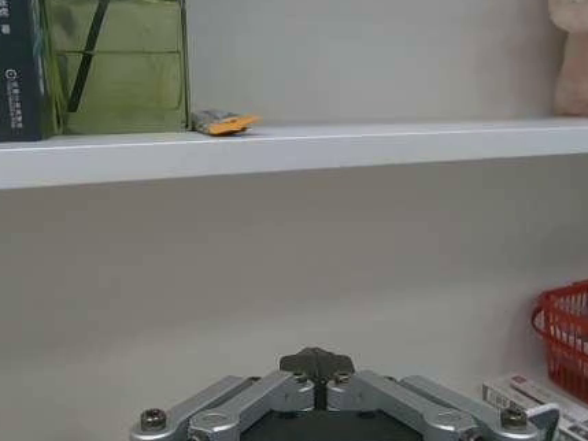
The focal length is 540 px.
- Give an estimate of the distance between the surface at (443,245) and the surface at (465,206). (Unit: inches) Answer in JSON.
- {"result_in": 2.2}
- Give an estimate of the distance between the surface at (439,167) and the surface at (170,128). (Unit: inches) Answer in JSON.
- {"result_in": 14.0}
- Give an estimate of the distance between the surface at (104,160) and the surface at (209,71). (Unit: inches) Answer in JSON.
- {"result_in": 10.7}
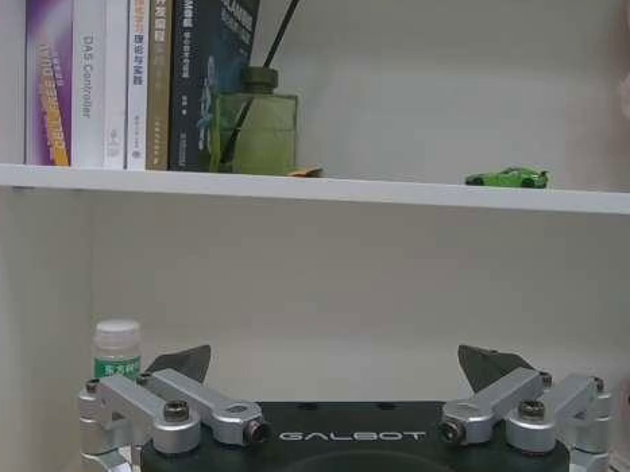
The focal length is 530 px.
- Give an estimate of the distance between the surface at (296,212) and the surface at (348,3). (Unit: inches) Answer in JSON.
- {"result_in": 10.8}
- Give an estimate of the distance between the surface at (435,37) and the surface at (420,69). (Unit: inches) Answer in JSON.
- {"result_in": 1.8}
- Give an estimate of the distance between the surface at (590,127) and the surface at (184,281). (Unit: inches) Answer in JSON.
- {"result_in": 22.5}
